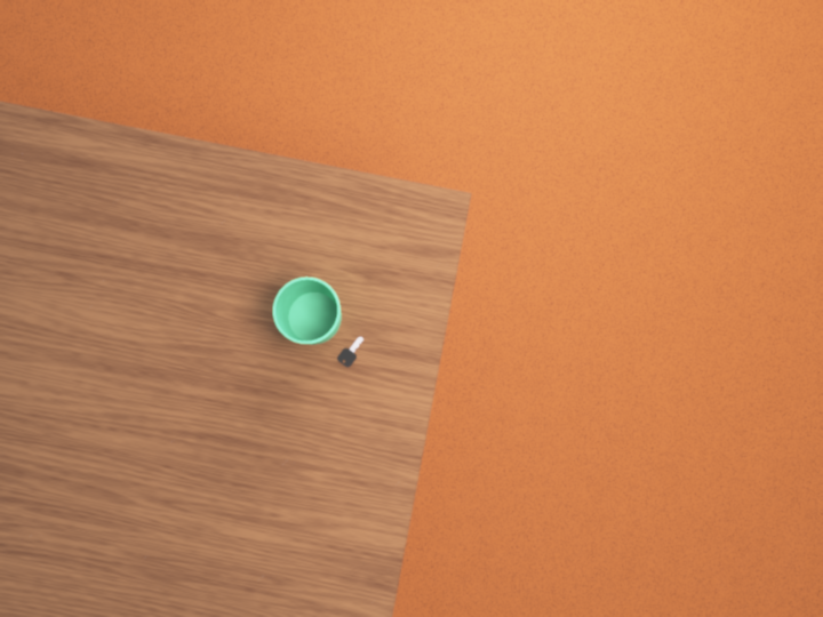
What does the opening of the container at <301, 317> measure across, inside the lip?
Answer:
8.5 cm.
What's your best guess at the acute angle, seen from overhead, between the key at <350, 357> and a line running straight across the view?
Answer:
53°.
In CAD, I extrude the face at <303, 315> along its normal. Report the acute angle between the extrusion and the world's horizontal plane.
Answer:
90°.
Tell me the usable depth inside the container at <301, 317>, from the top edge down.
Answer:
9.1 cm.
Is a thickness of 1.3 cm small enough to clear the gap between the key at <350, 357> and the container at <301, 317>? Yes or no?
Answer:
Yes.
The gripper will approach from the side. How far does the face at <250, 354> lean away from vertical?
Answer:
90°.
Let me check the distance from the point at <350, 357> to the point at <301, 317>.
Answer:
9.4 cm.
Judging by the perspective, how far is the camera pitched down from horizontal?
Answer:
83°.
